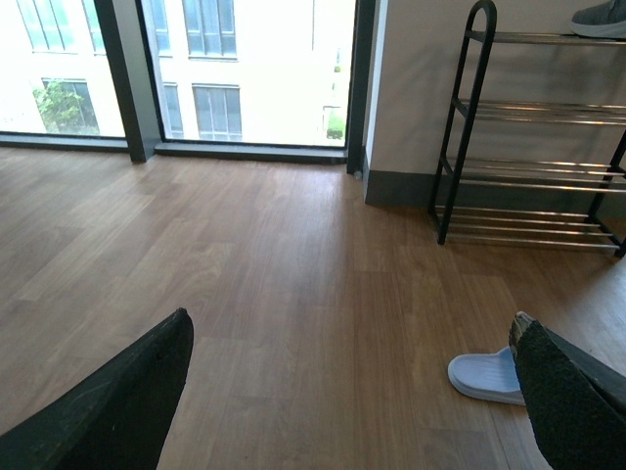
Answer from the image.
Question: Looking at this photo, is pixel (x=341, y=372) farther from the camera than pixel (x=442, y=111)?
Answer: No

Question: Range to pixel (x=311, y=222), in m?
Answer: It's about 1.160 m away.

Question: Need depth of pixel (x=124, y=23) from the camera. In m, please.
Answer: Roughly 1.401 m.

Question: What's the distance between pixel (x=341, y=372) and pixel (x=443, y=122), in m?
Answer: That's roughly 0.793 m.

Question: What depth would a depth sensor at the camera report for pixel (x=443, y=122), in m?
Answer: It's about 1.132 m away.

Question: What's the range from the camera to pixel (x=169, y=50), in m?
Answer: About 1.593 m from the camera.

